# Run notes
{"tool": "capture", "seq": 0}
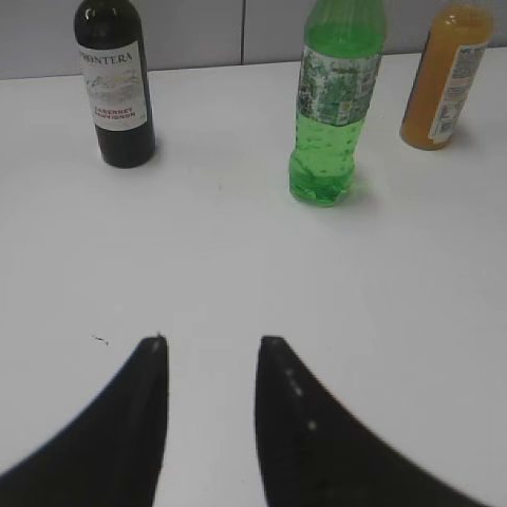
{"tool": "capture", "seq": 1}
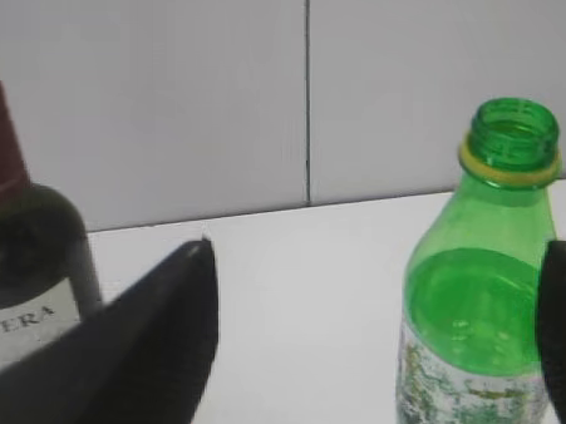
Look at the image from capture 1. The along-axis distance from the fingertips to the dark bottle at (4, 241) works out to 13.1 cm.
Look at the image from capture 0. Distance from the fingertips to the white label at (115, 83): 41.3 cm.
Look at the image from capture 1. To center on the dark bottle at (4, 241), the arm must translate left.
